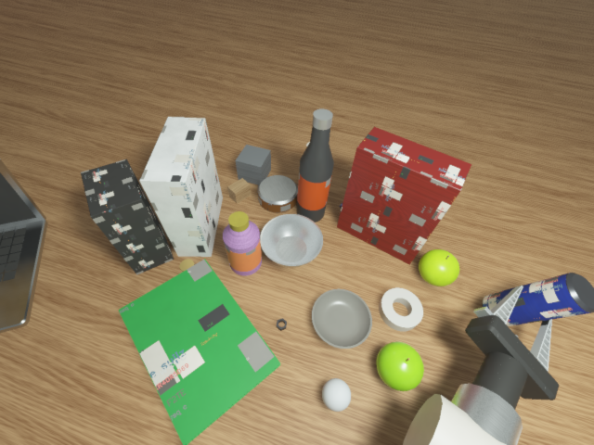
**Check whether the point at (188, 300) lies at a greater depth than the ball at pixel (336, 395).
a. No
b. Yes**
b

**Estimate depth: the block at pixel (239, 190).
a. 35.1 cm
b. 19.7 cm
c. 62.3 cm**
c

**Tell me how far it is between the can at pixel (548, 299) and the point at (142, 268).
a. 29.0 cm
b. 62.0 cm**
b

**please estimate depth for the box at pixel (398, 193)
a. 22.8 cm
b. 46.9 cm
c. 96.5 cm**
b

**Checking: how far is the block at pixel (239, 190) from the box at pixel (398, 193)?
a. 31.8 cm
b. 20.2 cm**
a

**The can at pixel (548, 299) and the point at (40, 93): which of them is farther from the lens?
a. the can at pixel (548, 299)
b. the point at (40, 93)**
b

